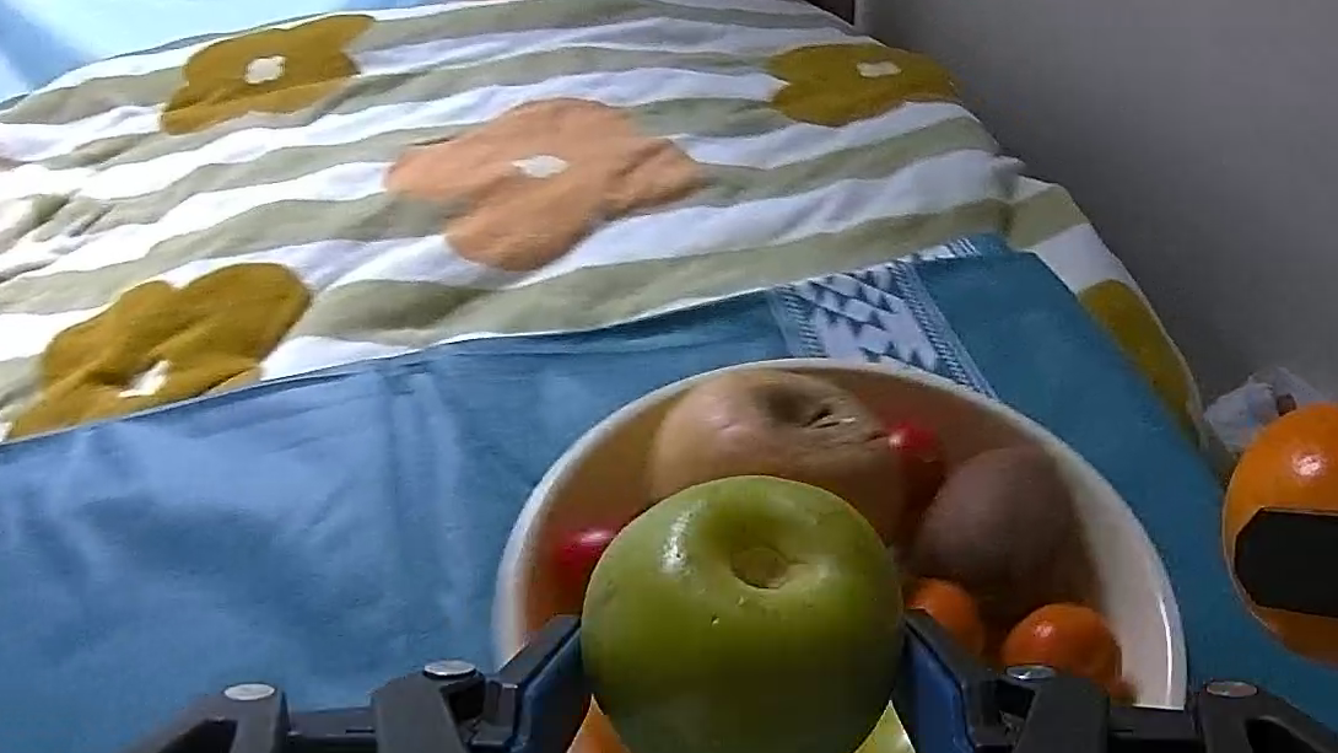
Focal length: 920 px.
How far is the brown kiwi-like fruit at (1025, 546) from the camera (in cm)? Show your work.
Actual size ≈ 5.2 cm
Edge pixels: (942, 485), (1075, 582)
Apparent size = √((1075 − 942)² + (582 − 485)²) = 165 px
Depth = focal length × actual size ÷ apparent size = 920 × 5.2 ÷ 165 = 29.0 cm
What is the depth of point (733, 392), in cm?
26.2
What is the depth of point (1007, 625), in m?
0.260
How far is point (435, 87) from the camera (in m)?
0.933
